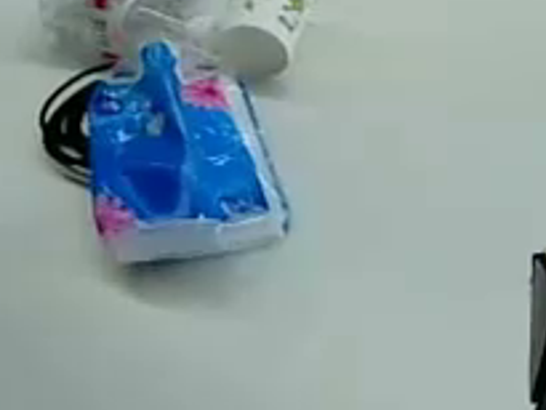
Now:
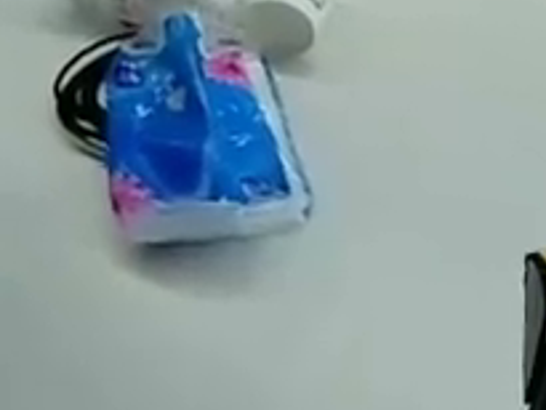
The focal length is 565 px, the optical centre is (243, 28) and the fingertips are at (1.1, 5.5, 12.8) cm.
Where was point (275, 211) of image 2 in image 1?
[254, 227]
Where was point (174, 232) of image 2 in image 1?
[157, 251]
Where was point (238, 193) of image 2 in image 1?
[217, 210]
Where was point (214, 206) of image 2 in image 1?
[193, 223]
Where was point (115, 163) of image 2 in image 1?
[99, 187]
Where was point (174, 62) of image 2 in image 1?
[152, 89]
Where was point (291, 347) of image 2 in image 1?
[276, 357]
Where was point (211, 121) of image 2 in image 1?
[189, 143]
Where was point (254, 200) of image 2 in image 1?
[233, 217]
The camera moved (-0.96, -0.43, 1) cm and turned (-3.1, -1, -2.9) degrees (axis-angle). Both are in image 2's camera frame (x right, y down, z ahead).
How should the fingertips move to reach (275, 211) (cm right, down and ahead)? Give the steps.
In image 1: (254, 227)
Lens distortion: small
Corrected for the turn = (254, 227) rotated by (3.1, 1, 2.9) degrees = (254, 194)
Shift in x = 254 - 275 = -21 px
Pixels from centre = 254 - 243 = 11 px
Depth = (focal length * move right - pixels from centre * move ahead) / shift = (565 * (-0.96) - 11 * 1) / (-21) = (-542.4 - 11) / (-21) = -553.4 / (-21) = 26.4 cm
Right of the camera: about 1.6 cm
Down from the camera: about 8.9 cm
From the fingertips = (right, down, depth) - fingertips = (1.6, 8.9, 26.4) - (1.1, 5.5, 12.8) = (0.5, 3.4, 13.6) cm
Between the fingers? no
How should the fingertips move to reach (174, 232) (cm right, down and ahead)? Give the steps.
In image 1: (157, 251)
Lens distortion: too large to triangulate
Estimated depth: about 26.8 cm
Right of the camera: about -3.4 cm
Down from the camera: about 10.3 cm
From the fingertips = (right, down, depth) - fingertips = (-3.4, 10.3, 26.8) - (1.1, 5.5, 12.8) = (-4.5, 4.8, 14.0) cm
Between the fingers? no
